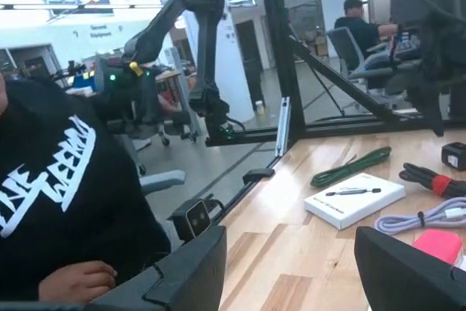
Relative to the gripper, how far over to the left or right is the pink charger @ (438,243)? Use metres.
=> 0.142 right
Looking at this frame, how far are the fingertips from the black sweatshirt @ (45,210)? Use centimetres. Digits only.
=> 41.2
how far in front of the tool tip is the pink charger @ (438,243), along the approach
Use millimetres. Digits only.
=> 145
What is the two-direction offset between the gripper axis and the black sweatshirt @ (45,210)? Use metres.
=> 0.284 left, 0.122 down
